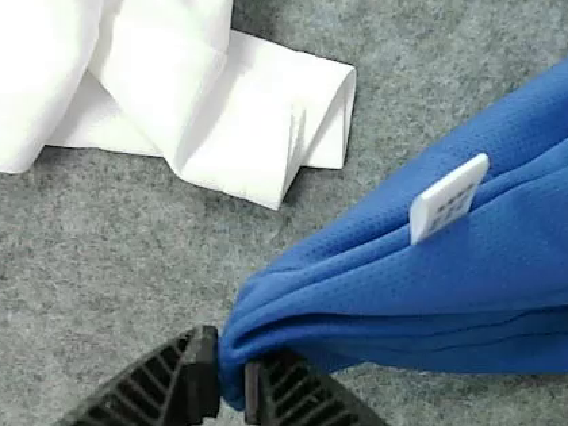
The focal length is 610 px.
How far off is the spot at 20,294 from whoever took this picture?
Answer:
Somewhere near 186mm.
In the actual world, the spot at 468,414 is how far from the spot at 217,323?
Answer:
They're about 77mm apart.
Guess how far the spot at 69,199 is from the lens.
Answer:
It's 185mm away.
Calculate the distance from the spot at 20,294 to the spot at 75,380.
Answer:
My estimate is 32mm.
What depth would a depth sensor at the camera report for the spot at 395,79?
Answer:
About 178mm from the camera.
